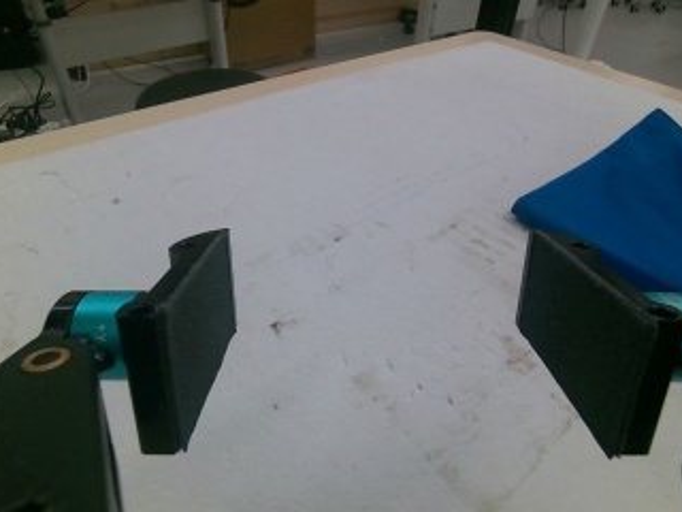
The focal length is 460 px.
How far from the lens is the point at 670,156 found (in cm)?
35.5

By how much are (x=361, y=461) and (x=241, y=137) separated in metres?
0.280

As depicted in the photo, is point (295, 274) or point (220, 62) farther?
point (220, 62)

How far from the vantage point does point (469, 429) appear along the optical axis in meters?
0.192

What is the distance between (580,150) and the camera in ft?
1.266

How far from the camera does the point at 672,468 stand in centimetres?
18.4

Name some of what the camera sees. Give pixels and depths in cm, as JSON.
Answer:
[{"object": "blue cloth", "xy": [674, 214], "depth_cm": 30.9}]

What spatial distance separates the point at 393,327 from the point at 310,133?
0.702 ft

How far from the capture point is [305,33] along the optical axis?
227.5 cm

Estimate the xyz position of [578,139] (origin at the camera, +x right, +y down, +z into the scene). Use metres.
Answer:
(0.206, -0.101, 0.401)

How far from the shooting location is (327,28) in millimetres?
2545

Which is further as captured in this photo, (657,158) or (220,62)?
(220,62)

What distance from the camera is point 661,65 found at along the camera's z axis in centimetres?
245.6

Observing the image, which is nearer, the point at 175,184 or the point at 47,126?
the point at 175,184

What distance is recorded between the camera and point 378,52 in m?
2.432

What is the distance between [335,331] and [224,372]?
0.183ft

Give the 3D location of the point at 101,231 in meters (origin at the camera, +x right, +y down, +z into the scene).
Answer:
(-0.146, -0.015, 0.280)

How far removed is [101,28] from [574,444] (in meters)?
1.785
